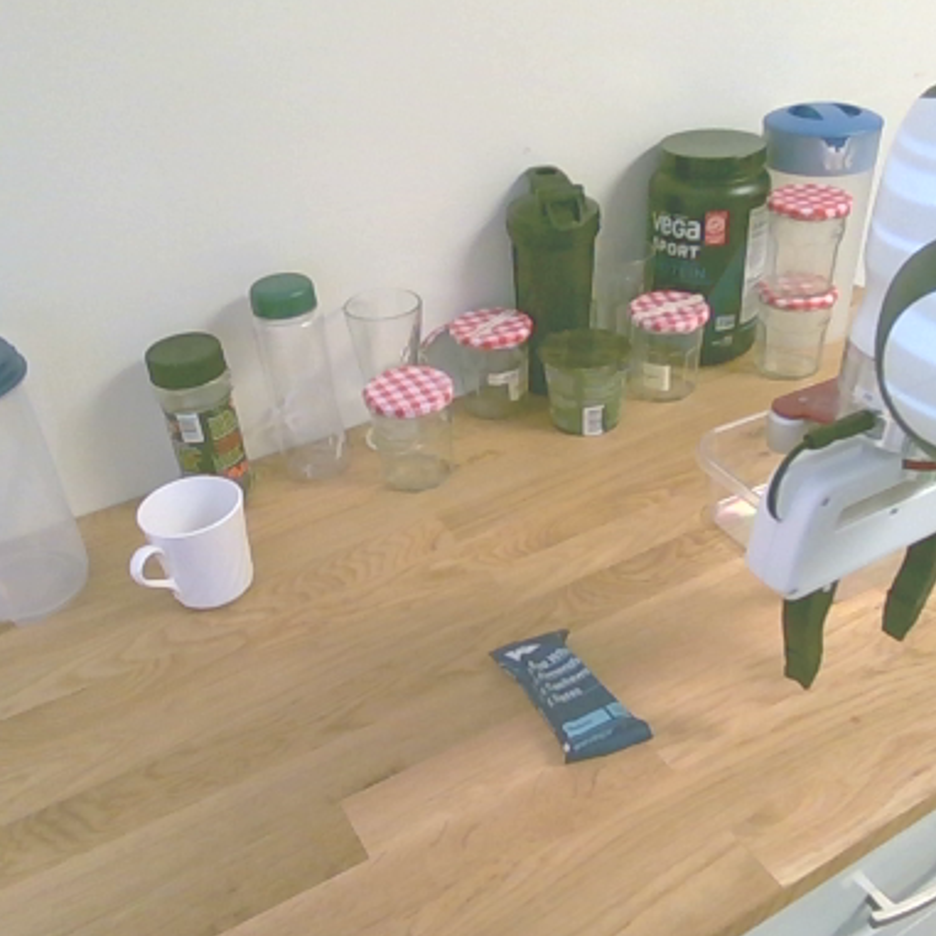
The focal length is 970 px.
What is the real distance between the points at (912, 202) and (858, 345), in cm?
7.7
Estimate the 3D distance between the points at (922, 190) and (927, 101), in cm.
3.9
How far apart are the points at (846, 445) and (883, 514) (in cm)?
5.3
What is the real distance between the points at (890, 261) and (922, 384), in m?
0.119
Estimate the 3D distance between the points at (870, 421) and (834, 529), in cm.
5.9
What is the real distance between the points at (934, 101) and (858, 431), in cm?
15.7
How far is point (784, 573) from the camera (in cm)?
51.7
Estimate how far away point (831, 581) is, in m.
0.554
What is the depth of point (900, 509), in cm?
54.2
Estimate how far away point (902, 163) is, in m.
0.454
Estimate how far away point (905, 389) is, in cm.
38.9
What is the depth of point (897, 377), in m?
0.391
